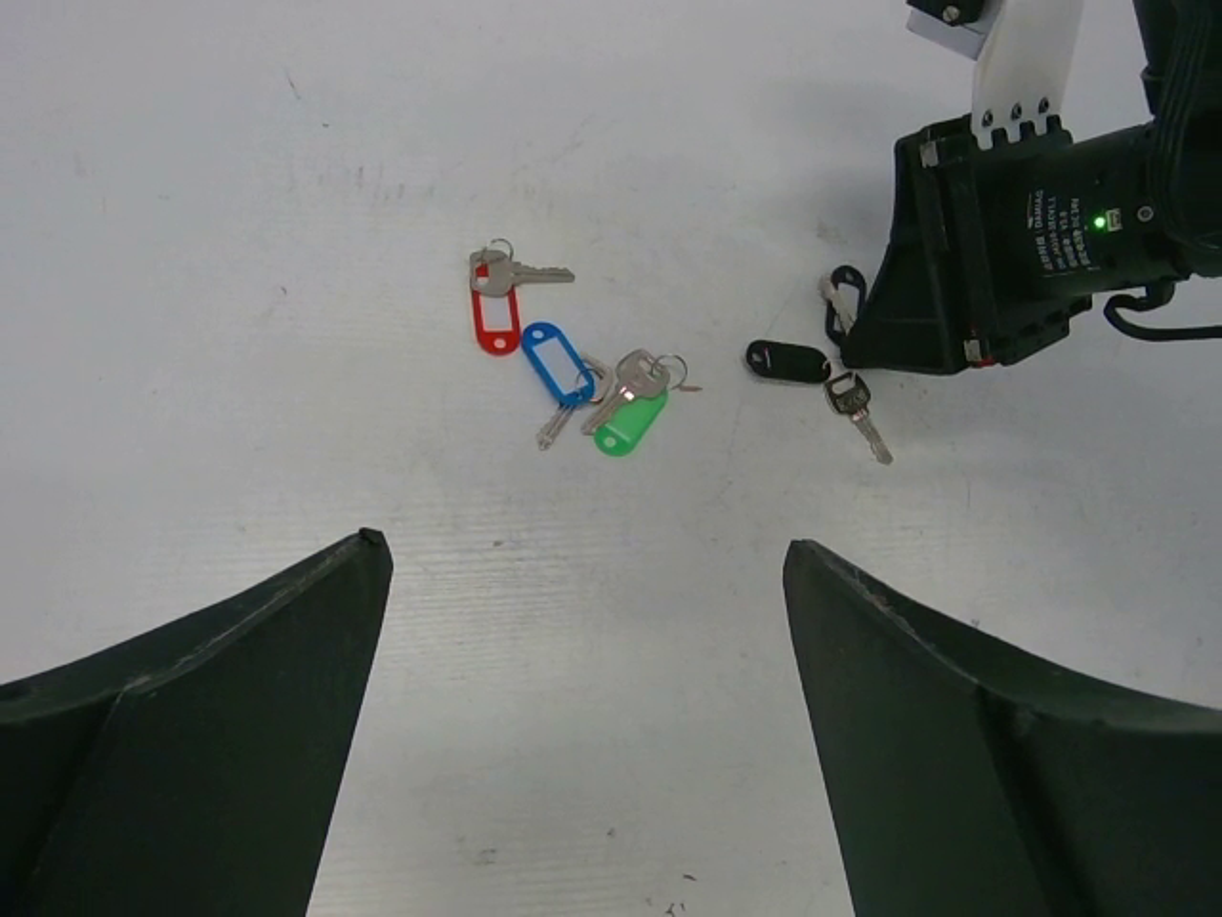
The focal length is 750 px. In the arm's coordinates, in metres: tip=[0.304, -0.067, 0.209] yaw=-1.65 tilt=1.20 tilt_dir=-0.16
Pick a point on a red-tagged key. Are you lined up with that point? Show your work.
Red-tagged key: pixel (499, 325)
Going straight down, the gripper lands at: (514, 636)
Offset right in the image: about -0.016 m
Offset up in the image: about 0.148 m
Image right, in the arm's axes = (cos(yaw), sin(yaw)) = (cos(-1.65), sin(-1.65)) = (-0.079, -0.997)
Image up, in the arm's axes = (-sin(yaw), cos(yaw)) = (0.997, -0.079)
Move = offset right * image right + offset up * image up = -0.016 * (-0.079, -0.997) + 0.148 * (0.997, -0.079) = (0.149, 0.004) m
New position = tip + move = (0.304, -0.067) + (0.149, 0.004) = (0.453, -0.063) m
Distance to move = sqrt(0.149^2 + 0.004^2) = 0.149 m
Lined up (within 0.02 m)? 0.149 >= 0.02, so no
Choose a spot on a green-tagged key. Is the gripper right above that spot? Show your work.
Green-tagged key: pixel (621, 434)
Going straight down, the gripper lands at: (514, 636)
Offset right in the image: about 0.046 m
Offset up in the image: about 0.097 m
Image right, in the arm's axes = (cos(yaw), sin(yaw)) = (cos(-1.65), sin(-1.65)) = (-0.079, -0.997)
Image up, in the arm's axes = (-sin(yaw), cos(yaw)) = (0.997, -0.079)
Move = offset right * image right + offset up * image up = 0.046 * (-0.079, -0.997) + 0.097 * (0.997, -0.079) = (0.093, -0.054) m
New position = tip + move = (0.304, -0.067) + (0.093, -0.054) = (0.397, -0.121) m
Distance to move = sqrt(0.093^2 + (-0.054)^2) = 0.108 m
Lined up (within 0.02 m)? 0.108 >= 0.02, so no
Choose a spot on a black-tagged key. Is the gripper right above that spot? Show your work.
Black-tagged key: pixel (774, 362)
Going straight down, the gripper lands at: (514, 636)
Offset right in the image: about 0.125 m
Offset up in the image: about 0.141 m
Image right, in the arm's axes = (cos(yaw), sin(yaw)) = (cos(-1.65), sin(-1.65)) = (-0.079, -0.997)
Image up, in the arm's axes = (-sin(yaw), cos(yaw)) = (0.997, -0.079)
Move = offset right * image right + offset up * image up = 0.125 * (-0.079, -0.997) + 0.141 * (0.997, -0.079) = (0.131, -0.136) m
New position = tip + move = (0.304, -0.067) + (0.131, -0.136) = (0.435, -0.203) m
Distance to move = sqrt(0.131^2 + (-0.136)^2) = 0.189 m
Lined up (within 0.02 m)? 0.189 >= 0.02, so no
